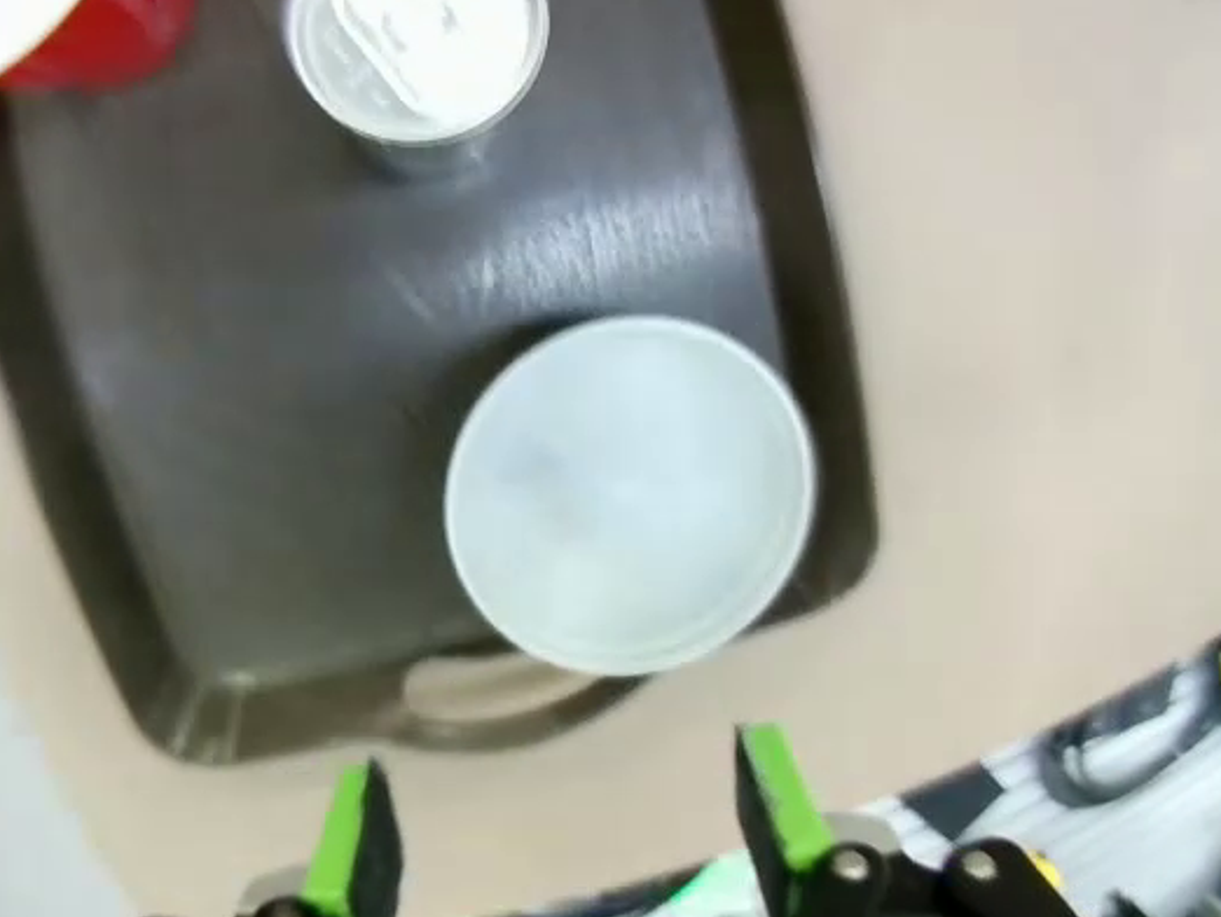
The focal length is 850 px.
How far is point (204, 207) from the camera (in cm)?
26.8
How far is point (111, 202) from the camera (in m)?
0.26
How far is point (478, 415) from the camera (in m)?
0.29
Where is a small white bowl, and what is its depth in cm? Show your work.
Pixel: (555, 513)
Edge pixels: (630, 316), (630, 674)
Apparent size = 674 - 316 = 358 px
True size ≈ 12.4 cm
Distance from the camera = focal length · true size / apparent size = 850 · 12.4 / 358 = 29.4 cm
